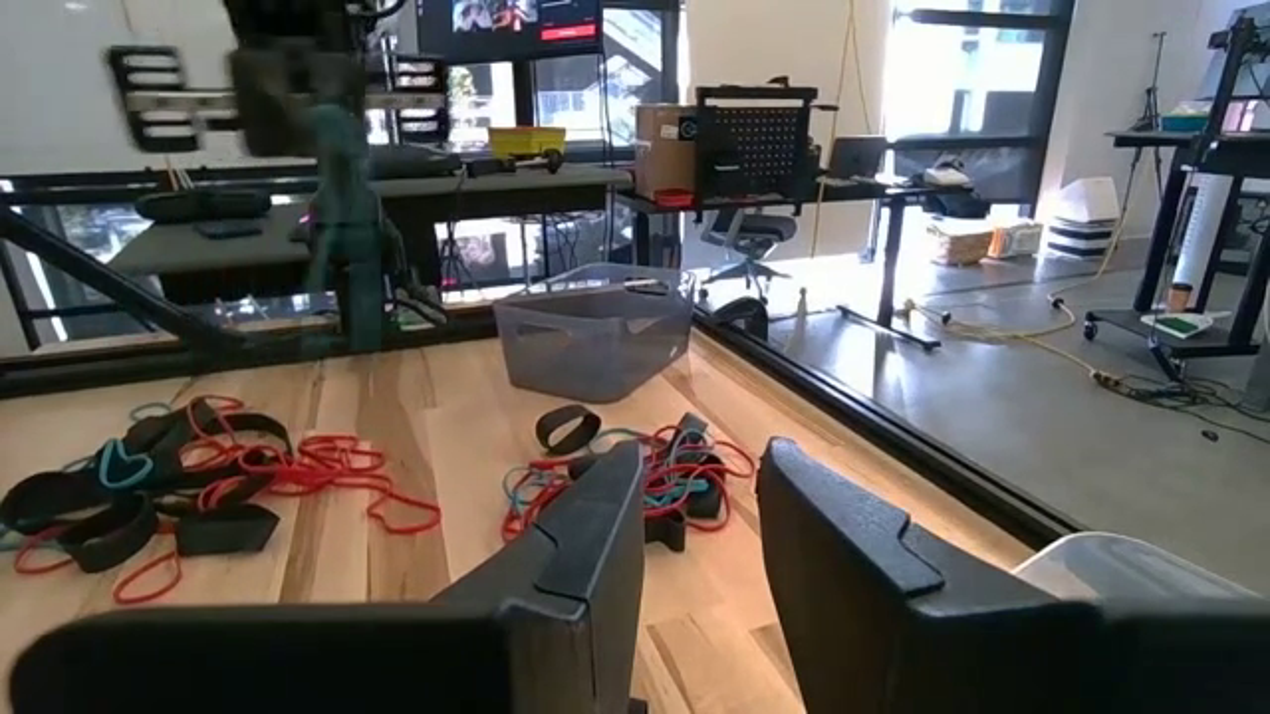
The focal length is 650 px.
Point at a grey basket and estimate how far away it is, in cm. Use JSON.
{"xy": [592, 328], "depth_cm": 54.5}
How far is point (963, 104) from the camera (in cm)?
449.5
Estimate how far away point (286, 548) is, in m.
0.382
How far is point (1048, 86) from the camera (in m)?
4.666
